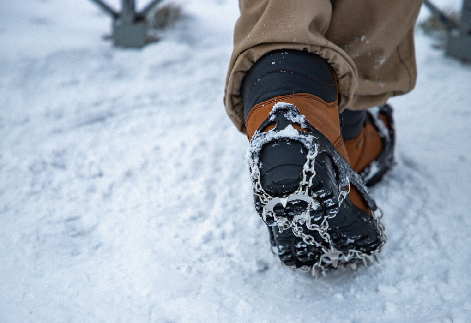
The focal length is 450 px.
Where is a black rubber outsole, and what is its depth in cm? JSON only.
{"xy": [338, 230], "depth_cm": 57.8}
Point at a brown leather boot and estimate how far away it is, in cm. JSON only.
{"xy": [309, 185], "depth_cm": 48.2}
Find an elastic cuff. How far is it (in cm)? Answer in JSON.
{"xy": [287, 77], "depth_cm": 54.3}
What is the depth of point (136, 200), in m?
0.78
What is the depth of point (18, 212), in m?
0.74
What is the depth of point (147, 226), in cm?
72.1
